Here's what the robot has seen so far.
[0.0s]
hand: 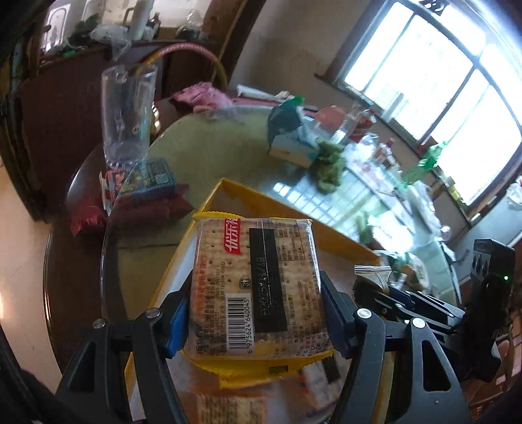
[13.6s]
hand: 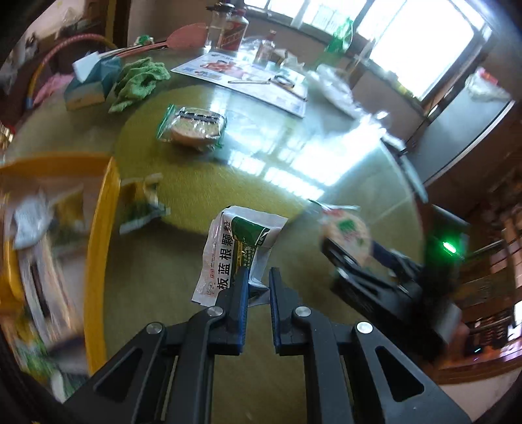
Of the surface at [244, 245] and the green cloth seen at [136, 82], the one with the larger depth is the green cloth seen at [136, 82].
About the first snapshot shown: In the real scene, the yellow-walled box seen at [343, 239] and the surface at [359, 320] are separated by 17.1 centimeters, point to point.
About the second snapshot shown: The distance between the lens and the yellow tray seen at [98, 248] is 12.7 centimeters.
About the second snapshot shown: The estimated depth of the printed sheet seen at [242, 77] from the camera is 38.9 centimeters.
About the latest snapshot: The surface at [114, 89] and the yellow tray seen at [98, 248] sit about 32.5 centimeters from each other.
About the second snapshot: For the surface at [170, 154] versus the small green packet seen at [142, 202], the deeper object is the surface at [170, 154].
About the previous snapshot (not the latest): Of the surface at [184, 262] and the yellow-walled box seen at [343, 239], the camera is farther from the yellow-walled box seen at [343, 239].
